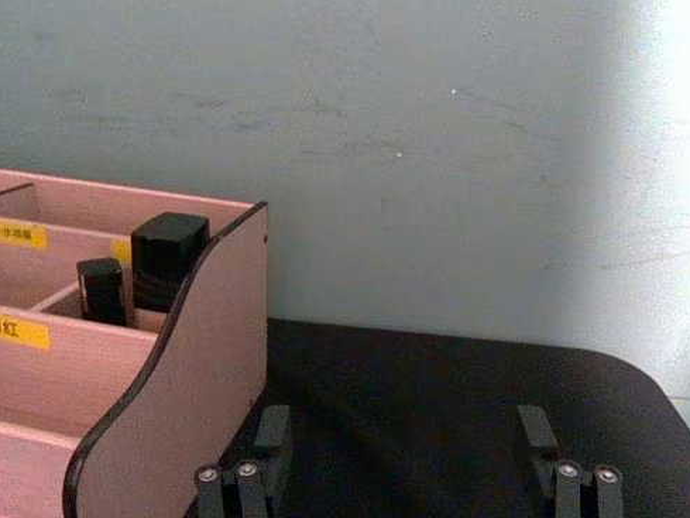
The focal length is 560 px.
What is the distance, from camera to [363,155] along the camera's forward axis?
0.436 m

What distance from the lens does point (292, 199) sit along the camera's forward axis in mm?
457

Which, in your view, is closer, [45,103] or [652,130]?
[652,130]

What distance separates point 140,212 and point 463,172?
238 mm

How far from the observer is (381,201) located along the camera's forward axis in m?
0.449

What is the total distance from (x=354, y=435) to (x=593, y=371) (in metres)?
0.214

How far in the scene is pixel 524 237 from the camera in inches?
17.63

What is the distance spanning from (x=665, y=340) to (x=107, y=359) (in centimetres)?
44.2

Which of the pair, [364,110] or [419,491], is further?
[364,110]

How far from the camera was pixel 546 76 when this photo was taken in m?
0.397

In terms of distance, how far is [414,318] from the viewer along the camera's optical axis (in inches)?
19.25

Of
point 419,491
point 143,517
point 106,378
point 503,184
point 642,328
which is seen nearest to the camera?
point 143,517

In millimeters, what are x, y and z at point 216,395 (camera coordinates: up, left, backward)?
(-77, 72, -317)

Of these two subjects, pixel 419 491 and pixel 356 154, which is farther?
pixel 356 154

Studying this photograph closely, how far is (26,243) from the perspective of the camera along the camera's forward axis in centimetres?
33.4

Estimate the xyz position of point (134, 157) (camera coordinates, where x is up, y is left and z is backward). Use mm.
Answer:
(83, 170, -459)

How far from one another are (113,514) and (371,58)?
1.071ft

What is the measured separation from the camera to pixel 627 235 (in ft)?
1.434

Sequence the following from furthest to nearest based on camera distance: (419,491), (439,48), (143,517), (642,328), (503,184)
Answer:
(642,328) → (503,184) → (439,48) → (419,491) → (143,517)

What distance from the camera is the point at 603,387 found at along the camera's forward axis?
42.0 centimetres

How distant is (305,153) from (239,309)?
161mm

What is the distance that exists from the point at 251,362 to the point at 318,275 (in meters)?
0.132

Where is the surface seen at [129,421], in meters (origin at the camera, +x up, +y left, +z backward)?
(-0.066, 0.087, -0.231)
